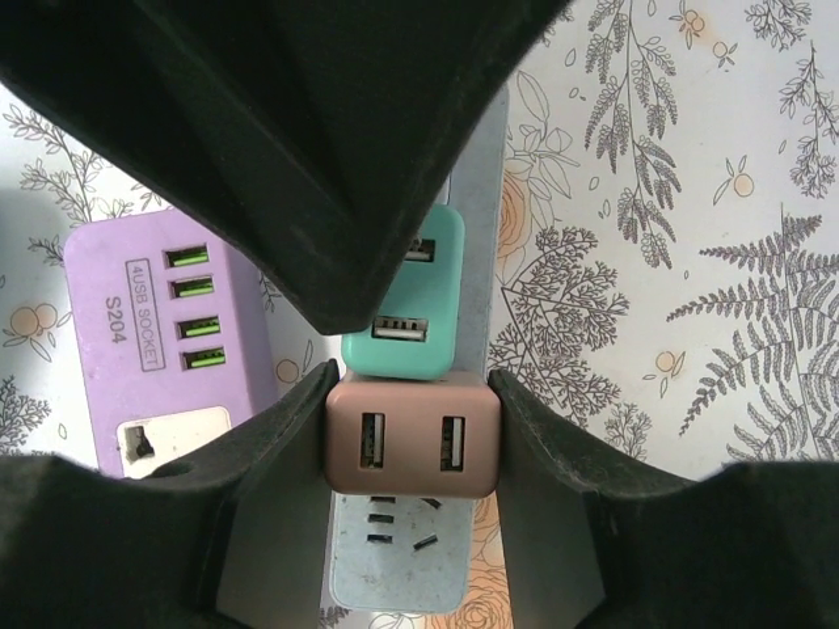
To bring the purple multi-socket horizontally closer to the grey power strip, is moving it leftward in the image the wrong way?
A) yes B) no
A)
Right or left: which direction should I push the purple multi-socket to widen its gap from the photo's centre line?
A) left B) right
A)
